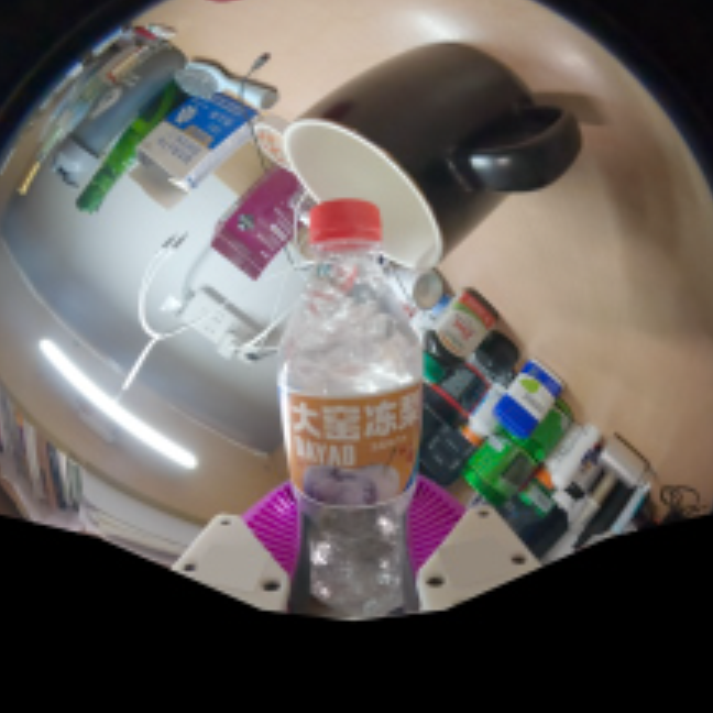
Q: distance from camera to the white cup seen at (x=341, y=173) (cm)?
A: roughly 13.2 cm
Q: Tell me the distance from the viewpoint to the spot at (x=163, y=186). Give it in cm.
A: roughly 25.2 cm
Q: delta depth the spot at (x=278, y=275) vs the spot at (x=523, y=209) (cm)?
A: roughly 44.9 cm
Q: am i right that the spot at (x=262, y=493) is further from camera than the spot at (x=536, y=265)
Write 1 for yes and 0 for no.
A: 1
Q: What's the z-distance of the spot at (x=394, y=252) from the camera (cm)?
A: roughly 14.4 cm
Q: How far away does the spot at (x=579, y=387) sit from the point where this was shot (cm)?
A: roughly 26.8 cm
